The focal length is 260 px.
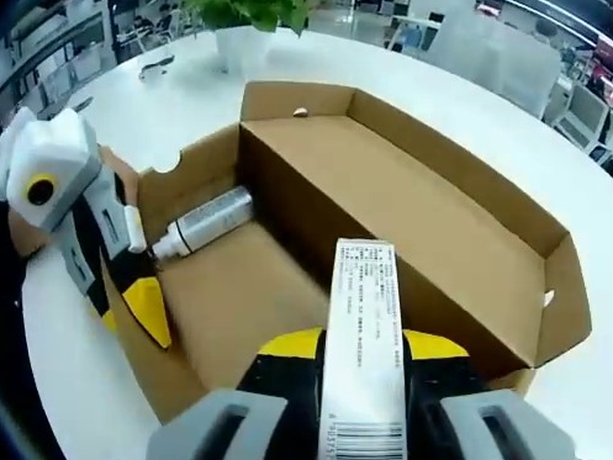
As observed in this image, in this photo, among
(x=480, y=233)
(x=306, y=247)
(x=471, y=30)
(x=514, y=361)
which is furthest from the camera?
(x=471, y=30)

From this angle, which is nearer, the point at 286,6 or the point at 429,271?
the point at 429,271

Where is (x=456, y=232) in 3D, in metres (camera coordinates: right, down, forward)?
(0.108, 0.003, 0.166)

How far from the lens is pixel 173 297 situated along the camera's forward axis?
0.686ft

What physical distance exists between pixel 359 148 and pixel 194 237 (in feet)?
0.579

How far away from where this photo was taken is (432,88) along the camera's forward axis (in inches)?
20.14

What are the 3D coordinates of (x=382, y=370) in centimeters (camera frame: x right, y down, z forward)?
(2.3, 4.7, 7.4)

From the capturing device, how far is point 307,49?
694mm

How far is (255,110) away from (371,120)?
5.42 inches

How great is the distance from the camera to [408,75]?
559 millimetres

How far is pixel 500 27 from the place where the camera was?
46.8 centimetres

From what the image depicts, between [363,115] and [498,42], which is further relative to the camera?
[498,42]

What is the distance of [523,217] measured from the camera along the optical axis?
0.588 feet

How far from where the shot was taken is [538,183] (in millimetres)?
305

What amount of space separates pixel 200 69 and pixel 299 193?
0.690m

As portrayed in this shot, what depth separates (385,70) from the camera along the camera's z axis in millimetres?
574

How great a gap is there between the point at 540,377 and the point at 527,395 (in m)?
0.025

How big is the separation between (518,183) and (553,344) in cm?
32.8

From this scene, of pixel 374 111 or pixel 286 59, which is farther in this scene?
pixel 286 59

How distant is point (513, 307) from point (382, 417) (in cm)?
11.8

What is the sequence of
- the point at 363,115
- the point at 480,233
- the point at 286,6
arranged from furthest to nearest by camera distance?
the point at 286,6 > the point at 363,115 > the point at 480,233

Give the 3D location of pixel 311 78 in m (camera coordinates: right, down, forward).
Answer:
(0.000, -0.339, 0.514)

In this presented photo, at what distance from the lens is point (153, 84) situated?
588 millimetres
